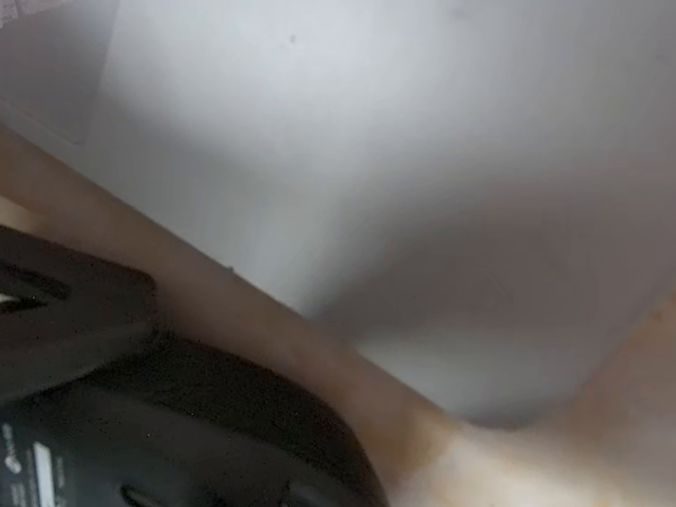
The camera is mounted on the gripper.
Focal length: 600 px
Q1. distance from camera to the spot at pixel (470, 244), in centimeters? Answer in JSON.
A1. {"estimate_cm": 9.4}

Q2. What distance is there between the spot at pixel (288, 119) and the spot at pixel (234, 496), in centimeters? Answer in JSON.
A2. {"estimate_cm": 5.7}

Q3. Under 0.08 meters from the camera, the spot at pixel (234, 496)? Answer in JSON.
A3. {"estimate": false}

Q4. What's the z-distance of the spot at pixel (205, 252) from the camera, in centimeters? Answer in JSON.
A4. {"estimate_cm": 11.0}

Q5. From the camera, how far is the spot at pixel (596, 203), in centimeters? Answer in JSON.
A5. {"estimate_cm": 8.7}

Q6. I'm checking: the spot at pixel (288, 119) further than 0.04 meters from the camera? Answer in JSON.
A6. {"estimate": true}

